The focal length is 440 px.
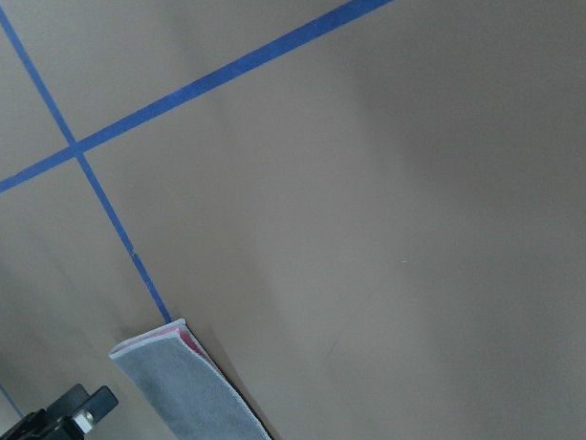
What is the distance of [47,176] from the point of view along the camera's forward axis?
1.349 ft

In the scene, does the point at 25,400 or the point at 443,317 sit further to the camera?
the point at 25,400

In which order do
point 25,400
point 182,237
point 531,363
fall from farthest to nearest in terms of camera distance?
point 25,400 → point 182,237 → point 531,363

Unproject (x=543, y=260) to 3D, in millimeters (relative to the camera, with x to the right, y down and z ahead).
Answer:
(155, 25, 274)

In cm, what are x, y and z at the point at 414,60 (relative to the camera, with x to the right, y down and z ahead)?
(7.0, -9.1, 25.4)

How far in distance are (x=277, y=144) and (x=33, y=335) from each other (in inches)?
17.02

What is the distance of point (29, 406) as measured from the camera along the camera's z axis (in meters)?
0.63

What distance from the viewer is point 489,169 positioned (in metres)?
0.26

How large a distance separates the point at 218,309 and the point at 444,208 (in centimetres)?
22.0

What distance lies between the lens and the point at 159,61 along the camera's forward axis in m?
0.32

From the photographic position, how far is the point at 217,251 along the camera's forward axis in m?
0.37

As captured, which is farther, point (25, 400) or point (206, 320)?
point (25, 400)

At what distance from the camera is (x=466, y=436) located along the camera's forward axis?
13.91 inches

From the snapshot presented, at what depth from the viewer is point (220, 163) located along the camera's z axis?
1.091ft

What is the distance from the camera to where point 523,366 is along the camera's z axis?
0.31 metres

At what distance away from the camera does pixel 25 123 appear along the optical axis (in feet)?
1.29

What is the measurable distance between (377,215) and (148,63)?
198 millimetres

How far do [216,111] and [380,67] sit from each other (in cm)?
12.0

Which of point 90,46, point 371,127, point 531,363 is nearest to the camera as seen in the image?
point 371,127

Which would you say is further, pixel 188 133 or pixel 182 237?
pixel 182 237

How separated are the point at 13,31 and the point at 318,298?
32.9 cm

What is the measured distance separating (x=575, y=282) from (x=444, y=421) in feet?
0.52

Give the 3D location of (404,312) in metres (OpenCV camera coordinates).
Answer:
(0.083, 0.068, 0.327)
